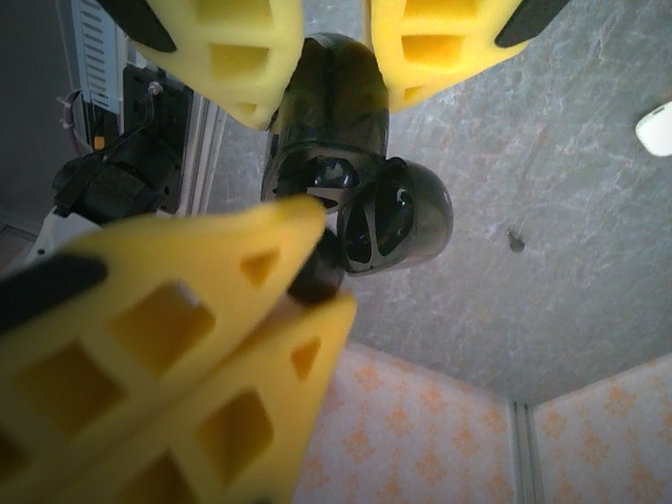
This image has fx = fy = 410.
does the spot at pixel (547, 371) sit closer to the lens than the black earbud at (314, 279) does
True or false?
false

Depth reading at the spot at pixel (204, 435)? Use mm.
60 millimetres

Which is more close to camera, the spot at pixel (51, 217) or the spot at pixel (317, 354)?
the spot at pixel (317, 354)

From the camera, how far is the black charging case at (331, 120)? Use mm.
69 millimetres

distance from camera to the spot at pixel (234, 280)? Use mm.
60 millimetres

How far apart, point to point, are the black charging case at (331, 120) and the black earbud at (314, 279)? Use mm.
27 millimetres

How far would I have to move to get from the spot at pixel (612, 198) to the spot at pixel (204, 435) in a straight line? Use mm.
487 millimetres

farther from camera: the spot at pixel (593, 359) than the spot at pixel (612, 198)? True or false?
true

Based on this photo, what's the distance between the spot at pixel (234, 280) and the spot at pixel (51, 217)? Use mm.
381 millimetres

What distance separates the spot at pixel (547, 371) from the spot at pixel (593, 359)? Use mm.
78 millimetres

